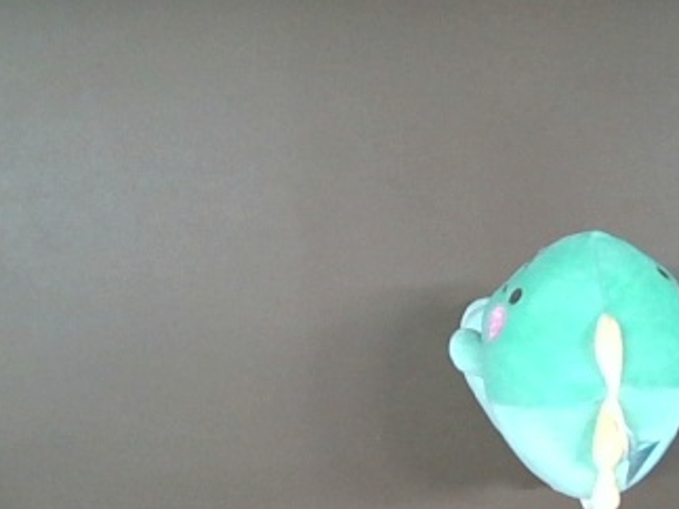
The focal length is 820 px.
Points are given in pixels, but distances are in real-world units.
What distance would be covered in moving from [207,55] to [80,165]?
11.0 centimetres

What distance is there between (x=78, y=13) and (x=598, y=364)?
0.410 metres

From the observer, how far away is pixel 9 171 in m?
0.573

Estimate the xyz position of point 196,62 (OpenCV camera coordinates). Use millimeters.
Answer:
(-90, -122, 555)

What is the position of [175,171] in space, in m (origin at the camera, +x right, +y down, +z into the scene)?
(-0.105, -0.052, 0.556)

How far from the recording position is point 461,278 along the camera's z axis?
0.528 meters

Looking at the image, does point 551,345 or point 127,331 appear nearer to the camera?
point 551,345

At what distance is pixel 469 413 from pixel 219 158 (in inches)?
9.18

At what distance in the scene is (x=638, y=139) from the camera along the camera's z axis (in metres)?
0.513

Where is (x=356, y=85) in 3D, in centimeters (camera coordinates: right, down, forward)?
(1.2, -10.7, 54.0)

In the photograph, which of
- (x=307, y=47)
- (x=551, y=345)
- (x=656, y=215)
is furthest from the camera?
(x=307, y=47)

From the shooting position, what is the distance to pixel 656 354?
34.3 centimetres

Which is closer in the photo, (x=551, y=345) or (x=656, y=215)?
(x=551, y=345)

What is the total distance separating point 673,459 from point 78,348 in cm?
40.5

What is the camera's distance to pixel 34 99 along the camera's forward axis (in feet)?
1.871

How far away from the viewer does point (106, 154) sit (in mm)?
563

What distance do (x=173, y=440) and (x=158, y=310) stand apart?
8.8 centimetres

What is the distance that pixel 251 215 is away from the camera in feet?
1.801

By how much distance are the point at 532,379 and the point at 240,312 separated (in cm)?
24.5

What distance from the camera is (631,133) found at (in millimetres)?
513

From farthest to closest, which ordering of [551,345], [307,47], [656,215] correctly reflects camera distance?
[307,47], [656,215], [551,345]

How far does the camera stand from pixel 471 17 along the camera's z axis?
0.529 m

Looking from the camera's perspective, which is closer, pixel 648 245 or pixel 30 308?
pixel 648 245
